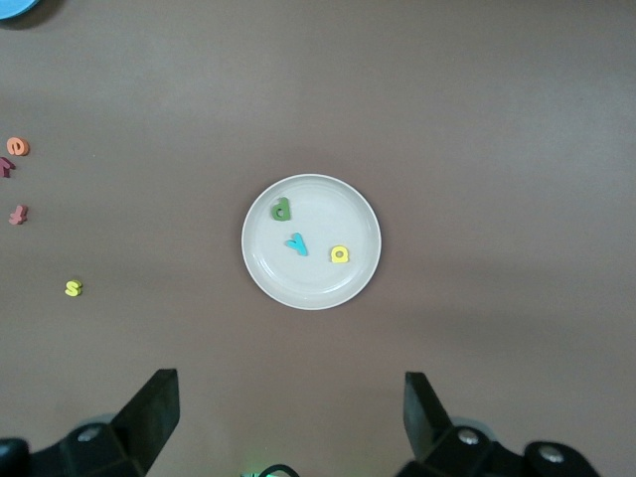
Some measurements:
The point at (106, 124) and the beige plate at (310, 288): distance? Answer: It comes to 0.380 metres.
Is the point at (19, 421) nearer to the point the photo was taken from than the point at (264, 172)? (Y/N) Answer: N
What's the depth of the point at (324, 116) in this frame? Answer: 0.533 metres or so.
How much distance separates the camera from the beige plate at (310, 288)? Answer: Depth: 0.581 metres.
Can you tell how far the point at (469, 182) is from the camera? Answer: Approximately 0.541 metres.
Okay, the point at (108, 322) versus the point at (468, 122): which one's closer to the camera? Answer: Pretty sure it's the point at (468, 122).
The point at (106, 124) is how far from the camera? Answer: Its depth is about 0.550 metres.
